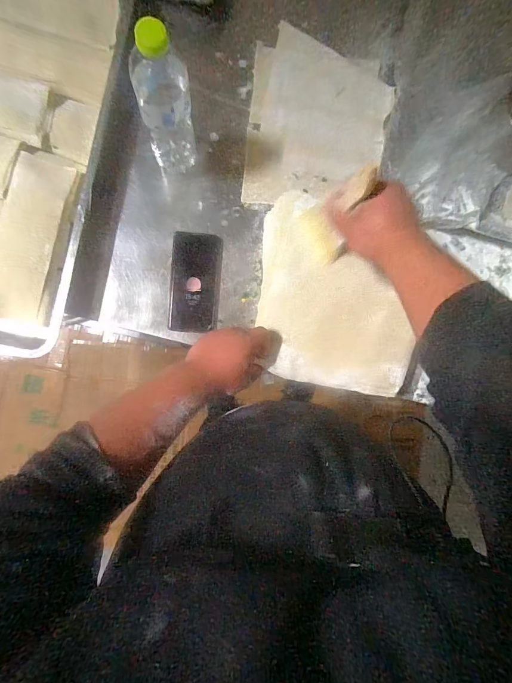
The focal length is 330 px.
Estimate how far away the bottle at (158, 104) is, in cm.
44.7
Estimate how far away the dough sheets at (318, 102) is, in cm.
56.6
